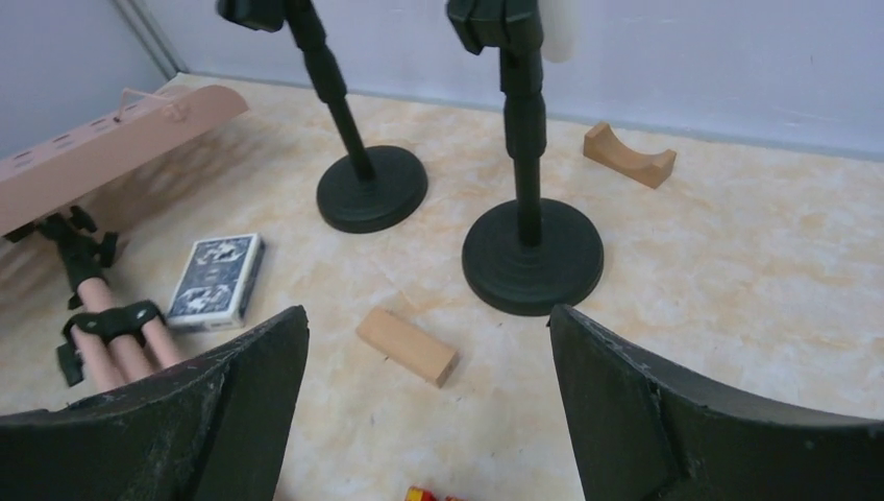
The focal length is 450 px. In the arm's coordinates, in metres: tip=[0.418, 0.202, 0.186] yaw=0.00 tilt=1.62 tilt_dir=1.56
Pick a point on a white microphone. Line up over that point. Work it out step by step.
White microphone: at (554, 47)
Spot straight below the gripper: (482, 476)
Error right in the picture ≈ 0.074 m
Error up in the picture ≈ 0.190 m
Picture right, in the arm's axes = (cos(yaw), sin(yaw)) = (cos(0.00), sin(0.00)) = (1.000, 0.000)
Picture up, in the arm's axes = (-sin(yaw), cos(yaw)) = (0.000, 1.000)
Move = error right × picture right + error up × picture up = 0.074 × (1.000, 0.000) + 0.190 × (0.000, 1.000) = (0.074, 0.190) m
New position = tip + move = (0.418, 0.202) + (0.074, 0.190) = (0.492, 0.392) m
Length of the move = √(0.074² + 0.190²) = 0.204 m
Lined up to begin with (within 0.02 m)? 0.204 ≥ 0.02, so no
